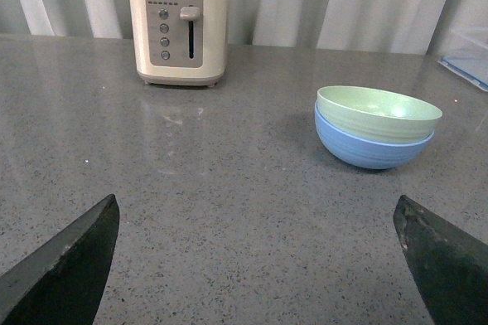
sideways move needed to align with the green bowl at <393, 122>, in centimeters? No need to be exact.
Right by 16 cm.
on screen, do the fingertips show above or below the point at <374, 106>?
Below.
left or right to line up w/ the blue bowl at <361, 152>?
Right.
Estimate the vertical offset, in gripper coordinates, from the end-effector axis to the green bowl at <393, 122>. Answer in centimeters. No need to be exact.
Down by 8 cm.
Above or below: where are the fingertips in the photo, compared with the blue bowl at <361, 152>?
Below.
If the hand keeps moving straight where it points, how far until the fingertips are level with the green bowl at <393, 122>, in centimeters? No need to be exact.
About 21 cm.
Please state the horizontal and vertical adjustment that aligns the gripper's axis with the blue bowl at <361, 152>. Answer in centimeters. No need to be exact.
Right by 14 cm / down by 12 cm.
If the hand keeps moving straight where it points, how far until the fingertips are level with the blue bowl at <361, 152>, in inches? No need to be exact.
About 9 in.
